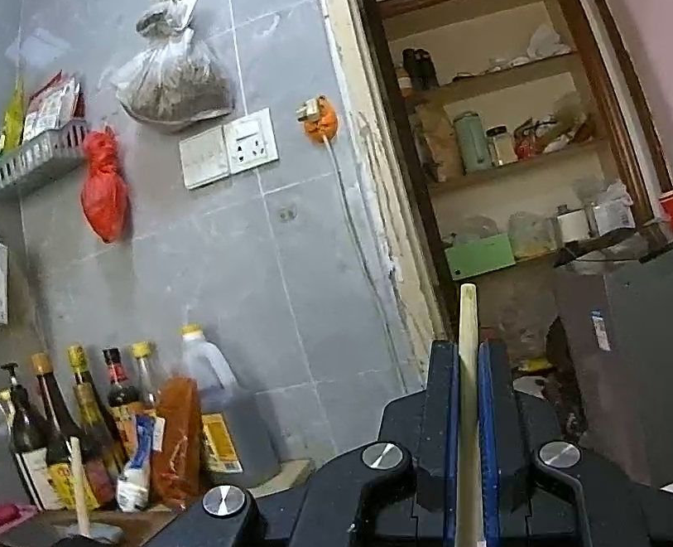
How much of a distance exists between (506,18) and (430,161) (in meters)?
0.758

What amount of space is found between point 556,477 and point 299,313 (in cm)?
71.3

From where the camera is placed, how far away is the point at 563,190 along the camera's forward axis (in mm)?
1931

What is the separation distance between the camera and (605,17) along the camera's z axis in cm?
156.6

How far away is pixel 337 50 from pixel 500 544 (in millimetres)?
791

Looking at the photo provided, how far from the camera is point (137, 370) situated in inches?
33.25

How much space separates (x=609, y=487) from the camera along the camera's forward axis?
6.6 centimetres

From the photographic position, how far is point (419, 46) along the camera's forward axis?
2.040 m

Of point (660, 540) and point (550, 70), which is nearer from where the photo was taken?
point (660, 540)

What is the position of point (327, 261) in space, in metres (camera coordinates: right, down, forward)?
(-0.014, -0.018, 0.766)

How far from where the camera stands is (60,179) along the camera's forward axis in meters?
0.902

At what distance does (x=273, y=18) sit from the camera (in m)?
0.774

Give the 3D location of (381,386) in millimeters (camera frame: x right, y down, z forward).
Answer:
(63, 170, 756)

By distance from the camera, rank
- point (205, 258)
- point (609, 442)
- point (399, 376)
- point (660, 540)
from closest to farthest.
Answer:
point (660, 540)
point (399, 376)
point (205, 258)
point (609, 442)

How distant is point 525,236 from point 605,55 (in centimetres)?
81.3

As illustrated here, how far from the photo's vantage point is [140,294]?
0.853 meters

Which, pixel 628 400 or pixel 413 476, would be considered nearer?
pixel 413 476

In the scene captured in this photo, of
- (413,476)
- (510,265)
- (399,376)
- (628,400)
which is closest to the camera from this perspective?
(413,476)

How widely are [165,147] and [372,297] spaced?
434 mm

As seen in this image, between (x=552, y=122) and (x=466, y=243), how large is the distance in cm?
64.2

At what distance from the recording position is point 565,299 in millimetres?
1348

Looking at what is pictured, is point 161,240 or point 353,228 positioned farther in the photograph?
point 161,240

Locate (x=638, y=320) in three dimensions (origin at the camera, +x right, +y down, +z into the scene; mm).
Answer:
(647, 115, 965)
